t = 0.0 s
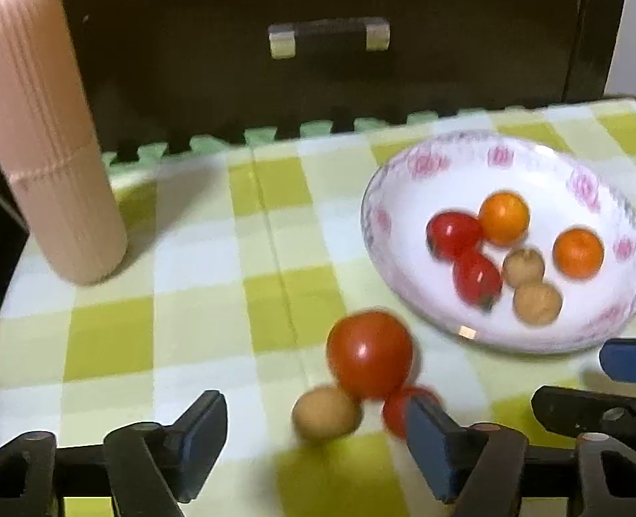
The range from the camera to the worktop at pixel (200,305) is 29 centimetres.
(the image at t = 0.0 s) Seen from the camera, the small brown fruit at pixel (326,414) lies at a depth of 22 centimetres.
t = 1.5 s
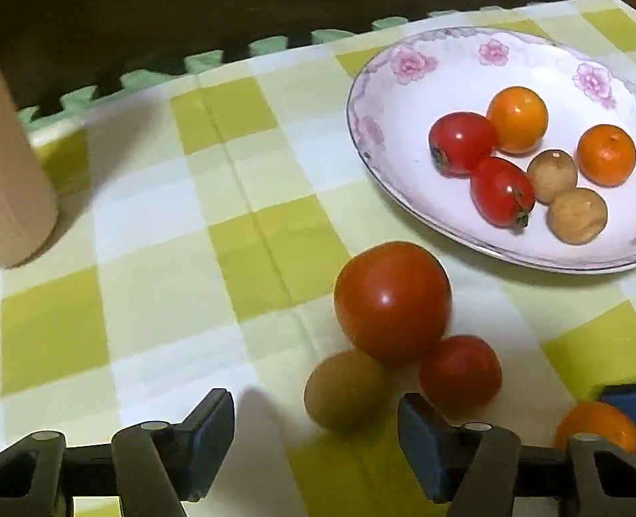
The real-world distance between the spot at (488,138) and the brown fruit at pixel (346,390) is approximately 14 centimetres.
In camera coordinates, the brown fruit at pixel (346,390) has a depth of 16 centimetres.
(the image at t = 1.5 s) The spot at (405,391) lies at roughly 18 centimetres from the camera.
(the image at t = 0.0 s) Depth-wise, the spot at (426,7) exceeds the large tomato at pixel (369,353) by 13 centimetres.
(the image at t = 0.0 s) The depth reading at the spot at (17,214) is 34 centimetres.
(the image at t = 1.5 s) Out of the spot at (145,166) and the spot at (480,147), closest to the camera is the spot at (480,147).
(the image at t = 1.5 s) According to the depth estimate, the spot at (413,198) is 21 centimetres from the camera.
